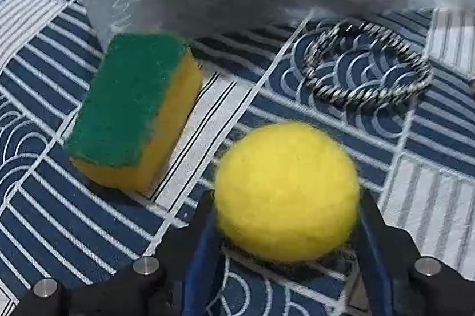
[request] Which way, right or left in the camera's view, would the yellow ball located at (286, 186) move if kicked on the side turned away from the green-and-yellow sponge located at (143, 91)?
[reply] left
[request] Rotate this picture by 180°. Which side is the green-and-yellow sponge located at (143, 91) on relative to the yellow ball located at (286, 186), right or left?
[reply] right
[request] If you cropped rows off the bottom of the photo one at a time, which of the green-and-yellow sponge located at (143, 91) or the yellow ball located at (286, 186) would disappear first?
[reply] the yellow ball
